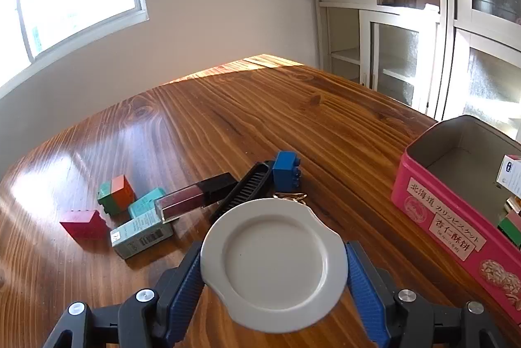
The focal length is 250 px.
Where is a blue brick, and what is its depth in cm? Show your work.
Pixel: (287, 170)
Opposite edges: (286, 151), (286, 192)
Apparent size = 192 - 151 = 41 px
Physical size ≈ 4.5 cm
Depth = focal length × physical size / apparent size = 250 × 4.5 / 41 = 27.4 cm
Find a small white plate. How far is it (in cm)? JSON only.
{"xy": [274, 275], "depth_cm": 10.4}
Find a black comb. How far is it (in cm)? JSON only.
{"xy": [245, 189], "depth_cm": 26.5}
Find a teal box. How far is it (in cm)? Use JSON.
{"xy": [142, 230], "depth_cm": 21.7}
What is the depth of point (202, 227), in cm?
24.6
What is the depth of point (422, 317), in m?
0.061
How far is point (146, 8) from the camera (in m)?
0.883
